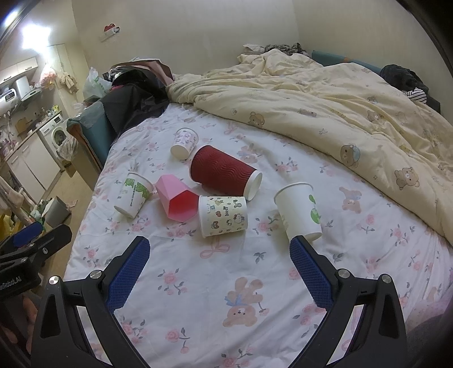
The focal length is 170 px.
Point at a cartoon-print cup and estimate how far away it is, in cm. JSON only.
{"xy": [223, 215], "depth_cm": 25.2}
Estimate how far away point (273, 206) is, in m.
0.314
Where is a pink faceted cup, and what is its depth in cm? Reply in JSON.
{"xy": [177, 198], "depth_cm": 29.1}
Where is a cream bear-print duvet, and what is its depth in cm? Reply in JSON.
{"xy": [339, 107], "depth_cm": 41.8}
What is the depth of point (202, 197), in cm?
26.9
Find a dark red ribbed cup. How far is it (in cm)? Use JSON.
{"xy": [223, 171], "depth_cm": 32.4}
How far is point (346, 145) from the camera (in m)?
0.296
